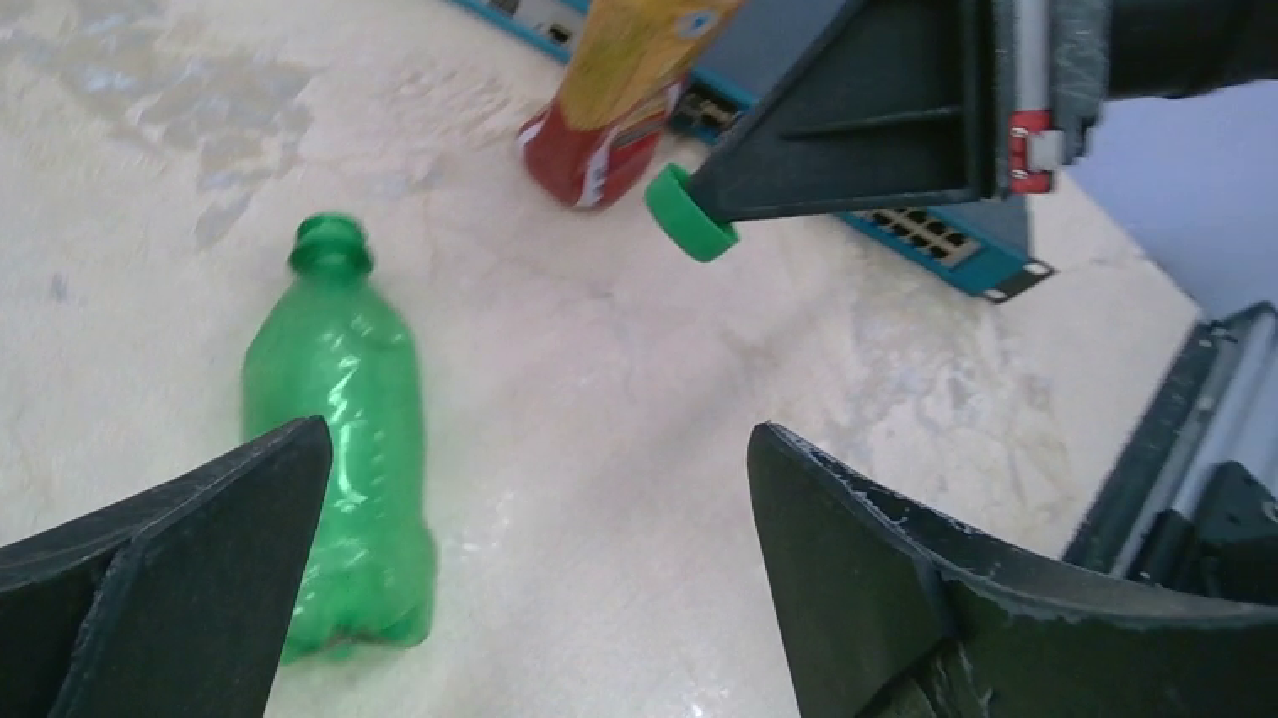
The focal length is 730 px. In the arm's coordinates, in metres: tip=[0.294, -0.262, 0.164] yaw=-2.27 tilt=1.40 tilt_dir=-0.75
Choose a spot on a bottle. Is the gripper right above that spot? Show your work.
Bottle: at (332, 364)
Spot straight below the gripper: (439, 568)
Offset right in the picture ≈ -0.046 m
Offset up in the picture ≈ 0.054 m
Picture right, in the arm's axes = (cos(yaw), sin(yaw)) = (cos(-2.27), sin(-2.27)) = (-0.644, -0.765)
Picture up, in the arm's axes = (-sin(yaw), cos(yaw)) = (0.765, -0.644)
Move = offset right × picture right + offset up × picture up = -0.046 × (-0.644, -0.765) + 0.054 × (0.765, -0.644) = (0.071, 0.000) m
Goal = tip + move = (0.294, -0.262) + (0.071, 0.000) = (0.365, -0.262) m
Length of the move = √(0.071² + 0.000²) = 0.071 m
Lined up (within 0.02 m)? 0.071 ≥ 0.02, so no
